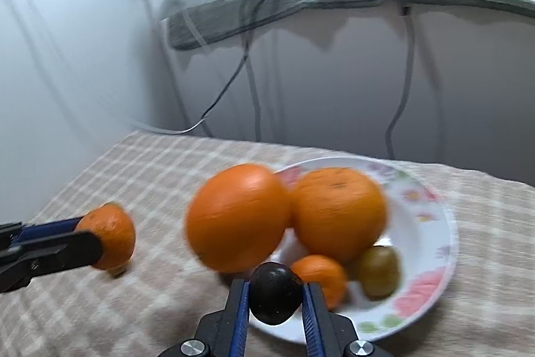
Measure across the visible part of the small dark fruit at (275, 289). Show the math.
True span ≈ 2.6 cm
Endpoints: (275, 262), (275, 325)
Span in pixels = 325 - 262 = 63 px
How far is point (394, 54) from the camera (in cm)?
36.3
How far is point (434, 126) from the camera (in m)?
0.40
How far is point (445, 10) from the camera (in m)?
0.28
